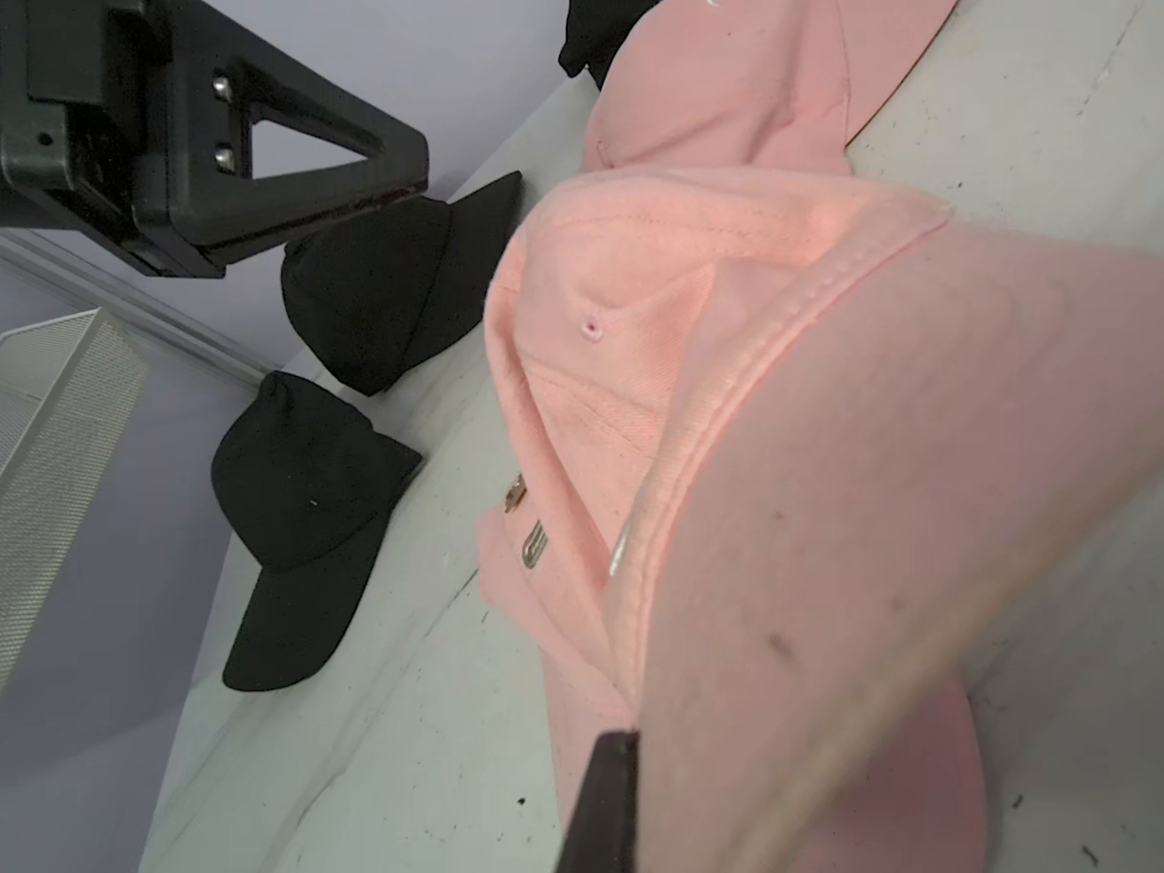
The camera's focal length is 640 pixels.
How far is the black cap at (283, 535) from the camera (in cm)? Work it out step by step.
True size ~ 20.7 cm
Opposite edges: (222, 676), (342, 401)
Apparent size = sqrt((342 - 222)**2 + (676 - 401)**2) = 300 px
Depth = focal length * true size / apparent size = 640 * 20.7 / 300 = 44.2 cm
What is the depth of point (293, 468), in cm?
43.6
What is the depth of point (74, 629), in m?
0.553
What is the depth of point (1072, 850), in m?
0.166
